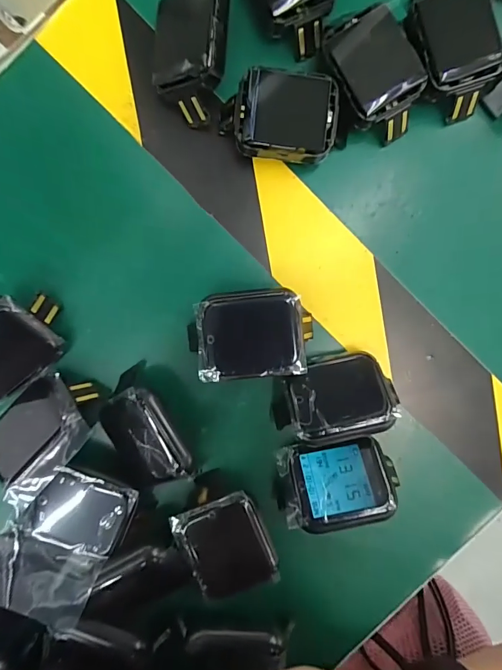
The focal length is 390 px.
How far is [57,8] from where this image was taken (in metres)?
0.164

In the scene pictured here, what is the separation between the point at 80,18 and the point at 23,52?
2.8cm

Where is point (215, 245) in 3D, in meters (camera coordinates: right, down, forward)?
(-0.016, -0.040, 0.175)

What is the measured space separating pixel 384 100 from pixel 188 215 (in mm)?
93

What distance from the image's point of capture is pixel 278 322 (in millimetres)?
163

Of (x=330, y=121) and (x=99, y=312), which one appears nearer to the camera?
(x=330, y=121)

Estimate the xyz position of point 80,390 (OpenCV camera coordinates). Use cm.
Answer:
(-7.4, 2.4, 16.9)

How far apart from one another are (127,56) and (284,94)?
72mm

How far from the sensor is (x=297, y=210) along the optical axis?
6.87 inches

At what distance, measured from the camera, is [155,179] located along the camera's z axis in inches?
6.70

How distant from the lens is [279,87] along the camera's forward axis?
154 mm

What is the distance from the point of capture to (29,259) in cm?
17.5

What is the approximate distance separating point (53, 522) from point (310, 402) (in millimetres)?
118

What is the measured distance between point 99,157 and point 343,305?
12.5 cm

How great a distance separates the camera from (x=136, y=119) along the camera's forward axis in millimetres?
169

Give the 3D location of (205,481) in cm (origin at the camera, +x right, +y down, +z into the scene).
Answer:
(-2.1, 6.8, 18.2)

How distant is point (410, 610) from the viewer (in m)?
0.330

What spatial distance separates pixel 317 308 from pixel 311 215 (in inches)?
1.65

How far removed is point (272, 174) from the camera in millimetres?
173
